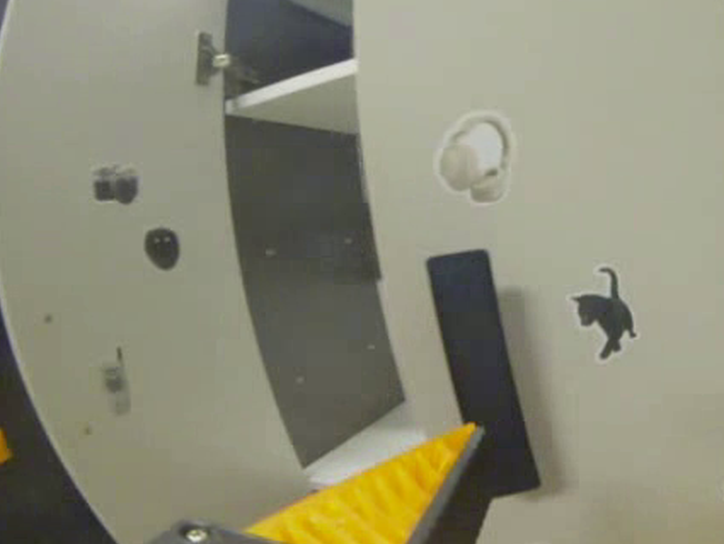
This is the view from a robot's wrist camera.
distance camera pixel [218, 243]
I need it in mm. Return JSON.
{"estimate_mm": 533}

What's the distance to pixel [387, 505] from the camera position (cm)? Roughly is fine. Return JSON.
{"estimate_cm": 12}

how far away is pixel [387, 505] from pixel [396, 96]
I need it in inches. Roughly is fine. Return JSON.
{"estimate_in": 8}

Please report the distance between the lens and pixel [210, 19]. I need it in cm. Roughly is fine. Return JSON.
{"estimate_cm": 51}

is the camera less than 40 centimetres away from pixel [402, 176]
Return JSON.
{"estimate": true}

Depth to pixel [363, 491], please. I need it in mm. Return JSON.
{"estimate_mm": 128}

